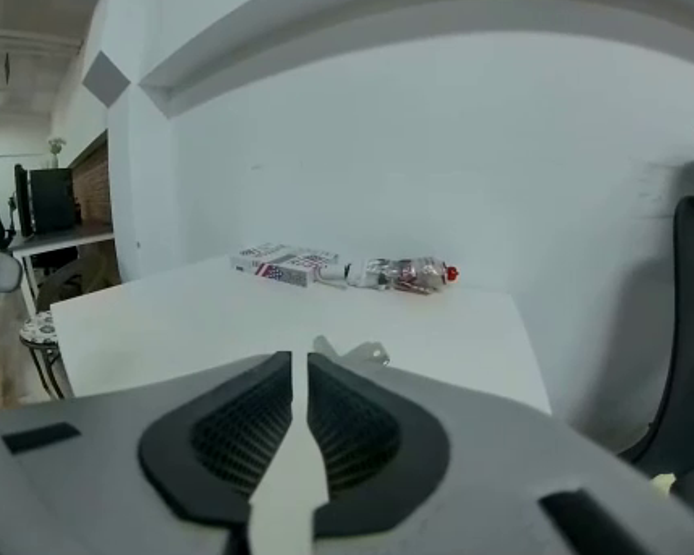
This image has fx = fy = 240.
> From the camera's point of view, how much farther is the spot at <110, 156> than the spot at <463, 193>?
about 28.4cm
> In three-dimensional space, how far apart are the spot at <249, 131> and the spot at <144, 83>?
about 65.5cm
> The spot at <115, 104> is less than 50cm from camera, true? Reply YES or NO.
NO
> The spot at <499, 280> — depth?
about 53.4cm
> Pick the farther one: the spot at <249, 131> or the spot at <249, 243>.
the spot at <249, 243>
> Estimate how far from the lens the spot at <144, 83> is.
about 61.0cm
